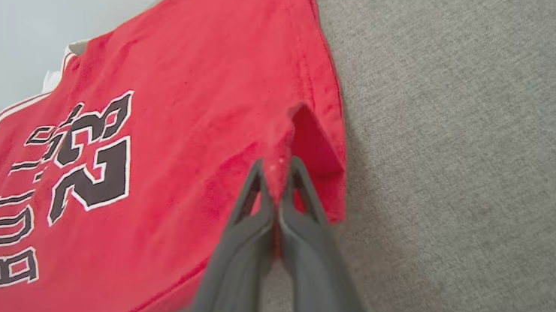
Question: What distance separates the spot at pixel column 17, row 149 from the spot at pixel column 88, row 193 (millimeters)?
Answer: They're about 162 mm apart.

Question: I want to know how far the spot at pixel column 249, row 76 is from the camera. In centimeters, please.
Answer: Approximately 21.5 cm.

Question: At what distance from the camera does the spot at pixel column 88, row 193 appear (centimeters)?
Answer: I'd estimate 24.7 cm.

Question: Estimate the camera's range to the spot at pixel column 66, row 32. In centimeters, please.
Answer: Close to 61.4 cm.

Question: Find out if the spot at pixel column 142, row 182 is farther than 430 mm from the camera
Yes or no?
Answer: No

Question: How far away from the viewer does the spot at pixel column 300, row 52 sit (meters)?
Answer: That's 0.202 m.

